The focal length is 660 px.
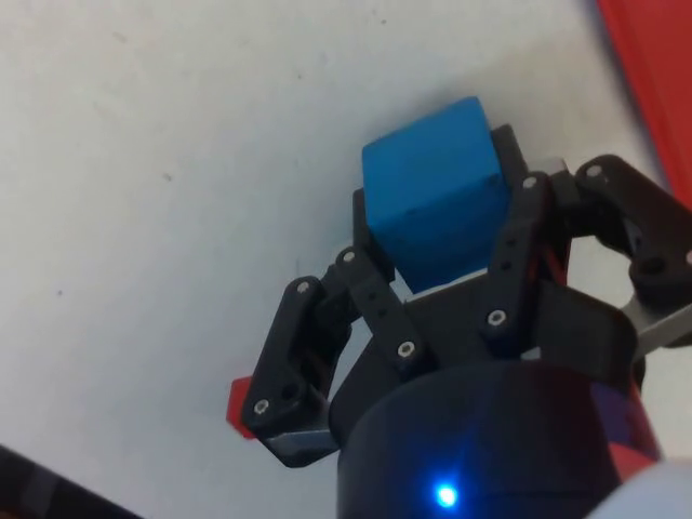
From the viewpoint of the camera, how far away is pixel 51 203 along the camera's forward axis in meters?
0.331

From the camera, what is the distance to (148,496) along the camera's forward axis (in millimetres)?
554

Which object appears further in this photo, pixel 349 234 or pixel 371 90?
pixel 349 234

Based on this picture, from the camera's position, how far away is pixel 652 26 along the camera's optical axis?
256 mm

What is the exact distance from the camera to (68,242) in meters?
0.349

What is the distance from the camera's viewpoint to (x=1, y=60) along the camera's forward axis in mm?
276

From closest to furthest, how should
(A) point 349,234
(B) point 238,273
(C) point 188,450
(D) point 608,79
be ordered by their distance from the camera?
1. (D) point 608,79
2. (A) point 349,234
3. (B) point 238,273
4. (C) point 188,450

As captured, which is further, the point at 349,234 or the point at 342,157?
the point at 349,234

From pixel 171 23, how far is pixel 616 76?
182mm

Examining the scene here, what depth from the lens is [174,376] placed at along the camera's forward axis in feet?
1.421

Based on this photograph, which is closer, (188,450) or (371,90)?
(371,90)

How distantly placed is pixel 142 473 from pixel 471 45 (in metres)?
0.419

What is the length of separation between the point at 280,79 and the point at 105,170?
0.328 ft

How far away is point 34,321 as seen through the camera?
39.7 cm

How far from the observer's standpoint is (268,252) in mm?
351

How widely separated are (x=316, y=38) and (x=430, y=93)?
0.054 meters

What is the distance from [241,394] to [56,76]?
22.2cm

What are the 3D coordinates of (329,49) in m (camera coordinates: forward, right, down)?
(0.268, -0.008, -0.090)

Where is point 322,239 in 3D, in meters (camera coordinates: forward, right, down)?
(0.343, -0.013, -0.017)

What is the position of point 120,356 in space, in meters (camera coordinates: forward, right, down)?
(0.419, -0.144, 0.054)

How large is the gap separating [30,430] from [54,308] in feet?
0.487

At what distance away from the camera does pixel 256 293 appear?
0.374m

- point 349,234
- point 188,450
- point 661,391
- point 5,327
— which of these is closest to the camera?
point 349,234
